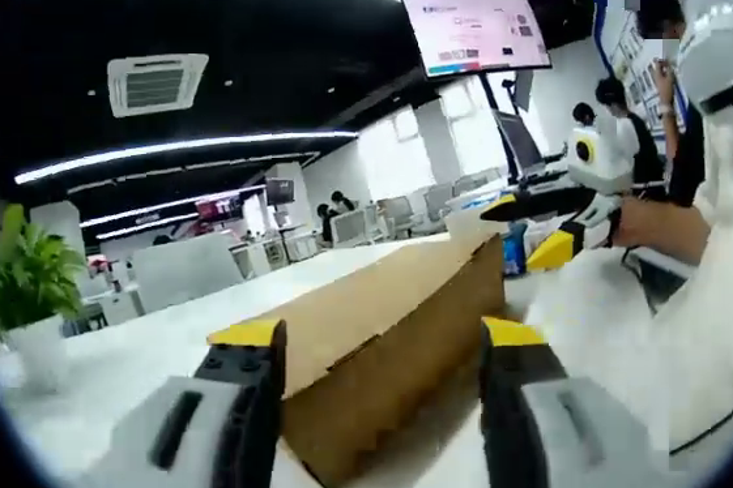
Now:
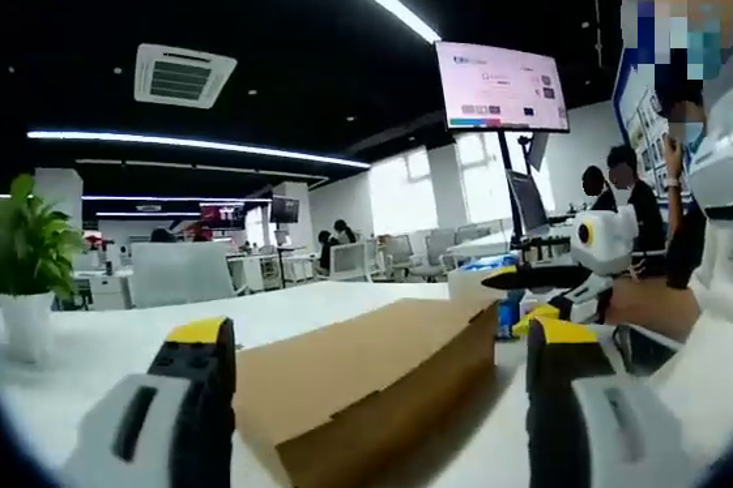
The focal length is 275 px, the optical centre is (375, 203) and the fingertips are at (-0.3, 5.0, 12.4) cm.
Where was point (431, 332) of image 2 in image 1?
[432, 272]
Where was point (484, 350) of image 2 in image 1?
[492, 288]
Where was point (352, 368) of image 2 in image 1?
[351, 317]
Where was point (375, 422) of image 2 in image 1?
[378, 374]
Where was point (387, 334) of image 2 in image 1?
[386, 279]
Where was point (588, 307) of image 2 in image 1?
[600, 230]
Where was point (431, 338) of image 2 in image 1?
[433, 278]
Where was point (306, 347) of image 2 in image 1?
[309, 305]
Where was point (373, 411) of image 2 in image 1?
[374, 360]
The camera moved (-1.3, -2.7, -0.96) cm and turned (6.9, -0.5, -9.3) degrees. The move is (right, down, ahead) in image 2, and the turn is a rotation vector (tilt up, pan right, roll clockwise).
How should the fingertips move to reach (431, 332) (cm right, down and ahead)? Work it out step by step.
Same point in image 1: (432, 272)
Lens distortion: too large to triangulate
Depth by eye: about 24.7 cm
Right of the camera: about 5.5 cm
Down from the camera: about 12.7 cm
Offset = (right, down, depth) - fingertips = (5.5, 12.7, 24.7) - (-0.3, 5.0, 12.4) = (5.8, 7.7, 12.3) cm
Between the fingers? no
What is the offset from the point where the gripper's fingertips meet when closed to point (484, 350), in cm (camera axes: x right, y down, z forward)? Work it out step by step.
Same point in image 1: (492, 288)
Lens distortion: too large to triangulate
Depth by eye: about 27.1 cm
Right of the camera: about 12.7 cm
Down from the camera: about 17.2 cm
Offset = (right, down, depth) - fingertips = (12.7, 17.2, 27.1) - (-0.3, 5.0, 12.4) = (13.0, 12.2, 14.7) cm
Between the fingers? no
